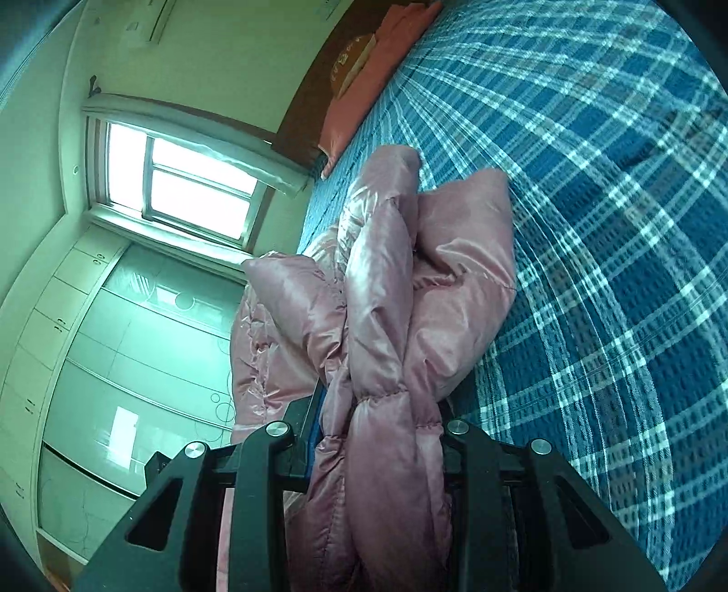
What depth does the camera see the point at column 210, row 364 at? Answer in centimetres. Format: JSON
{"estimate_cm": 197.1}
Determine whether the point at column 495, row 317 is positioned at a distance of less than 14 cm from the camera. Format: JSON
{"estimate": true}
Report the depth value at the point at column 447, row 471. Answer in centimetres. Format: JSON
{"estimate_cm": 6.8}
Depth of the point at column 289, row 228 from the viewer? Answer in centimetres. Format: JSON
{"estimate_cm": 198.7}
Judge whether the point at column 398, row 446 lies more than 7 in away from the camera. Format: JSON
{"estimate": false}
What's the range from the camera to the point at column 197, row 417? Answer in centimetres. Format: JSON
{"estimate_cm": 169.4}
